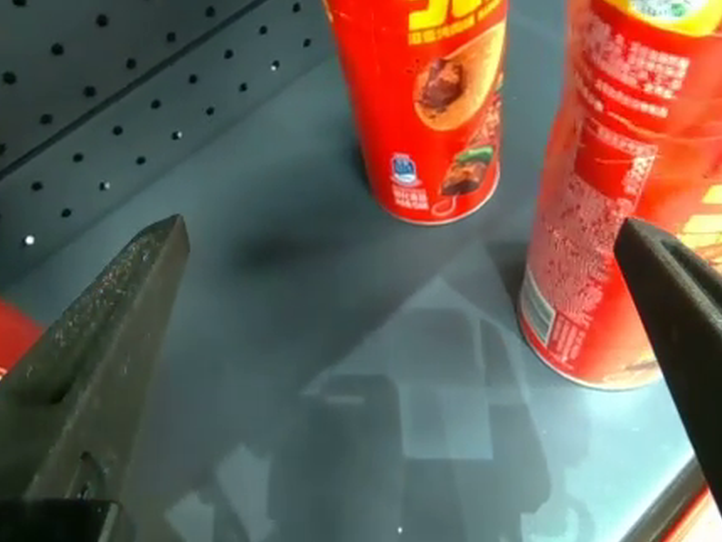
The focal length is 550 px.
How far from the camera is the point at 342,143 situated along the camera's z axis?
0.310 m

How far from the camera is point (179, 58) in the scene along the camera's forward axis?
0.929 feet

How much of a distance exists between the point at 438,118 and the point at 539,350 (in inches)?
3.99

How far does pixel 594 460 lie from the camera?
0.677 feet

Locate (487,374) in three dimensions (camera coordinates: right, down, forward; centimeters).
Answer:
(5.3, 4.3, 22.9)

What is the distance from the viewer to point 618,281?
0.148 m

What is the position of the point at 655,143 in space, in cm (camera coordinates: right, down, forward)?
(5.7, -2.4, 10.5)

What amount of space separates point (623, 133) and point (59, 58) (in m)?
0.244

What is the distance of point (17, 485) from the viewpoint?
0.213ft

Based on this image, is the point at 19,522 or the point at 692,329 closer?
the point at 19,522

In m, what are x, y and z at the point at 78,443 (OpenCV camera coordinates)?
(-0.039, 0.024, 0.076)

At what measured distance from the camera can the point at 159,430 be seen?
0.234 metres

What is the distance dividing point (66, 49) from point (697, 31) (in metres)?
0.255

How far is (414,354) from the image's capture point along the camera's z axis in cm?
23.9

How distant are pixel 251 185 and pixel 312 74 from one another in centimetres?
9.0

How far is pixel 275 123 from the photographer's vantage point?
12.77 inches

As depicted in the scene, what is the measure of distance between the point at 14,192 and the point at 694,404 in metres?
0.291

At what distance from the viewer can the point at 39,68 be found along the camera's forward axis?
0.243 meters

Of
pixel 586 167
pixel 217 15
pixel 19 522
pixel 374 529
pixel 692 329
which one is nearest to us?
pixel 19 522

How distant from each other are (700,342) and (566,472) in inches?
5.14

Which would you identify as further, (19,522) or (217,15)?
(217,15)

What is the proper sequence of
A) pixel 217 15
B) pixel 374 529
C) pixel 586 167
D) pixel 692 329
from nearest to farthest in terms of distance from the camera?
pixel 692 329
pixel 586 167
pixel 374 529
pixel 217 15

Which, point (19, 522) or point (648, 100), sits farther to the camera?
point (648, 100)
